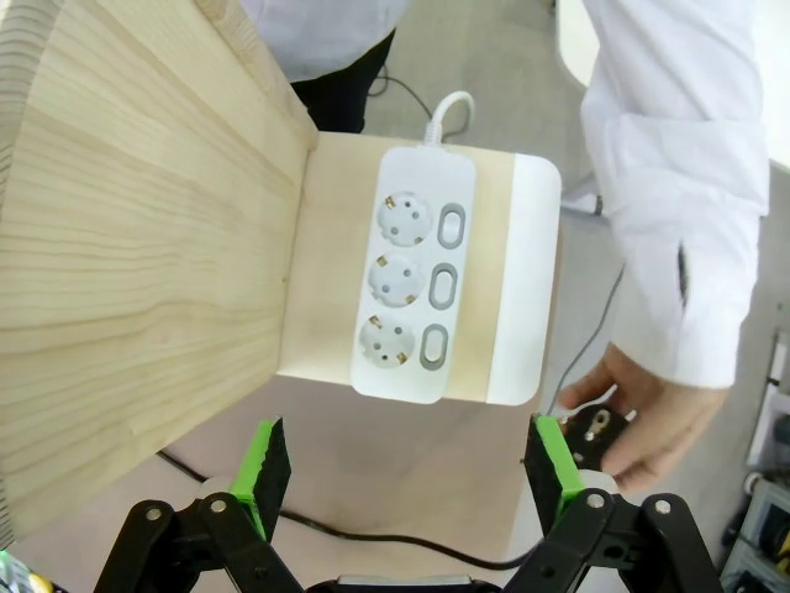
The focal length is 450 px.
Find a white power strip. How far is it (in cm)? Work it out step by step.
Location: (412, 289)
Edges: (396, 398), (431, 146)
Span in the image = √((431 − 396)² + (398 − 146)²) = 254 px
Actual span ≈ 17.8 cm
Distance = focal length × actual span / span in the image = 450 × 17.8 / 254 = 31.5 cm
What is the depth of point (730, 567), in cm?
109.7
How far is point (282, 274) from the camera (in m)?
0.328
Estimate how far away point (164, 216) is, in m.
0.156
